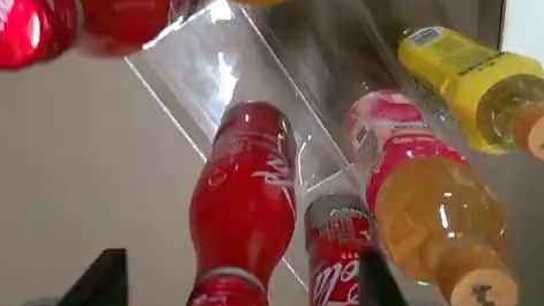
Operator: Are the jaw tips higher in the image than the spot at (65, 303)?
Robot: Yes.
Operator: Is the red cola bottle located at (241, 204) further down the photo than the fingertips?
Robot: No.
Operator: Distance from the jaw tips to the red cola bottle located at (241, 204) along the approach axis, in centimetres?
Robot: 4.0 centimetres.
